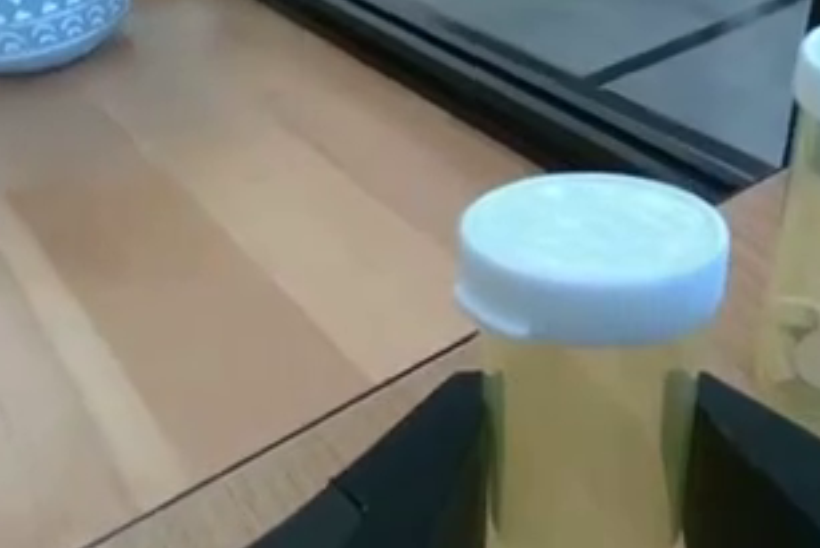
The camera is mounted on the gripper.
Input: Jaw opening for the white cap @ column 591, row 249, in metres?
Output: About 0.024 m.
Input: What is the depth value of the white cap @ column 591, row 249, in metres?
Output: About 0.078 m.
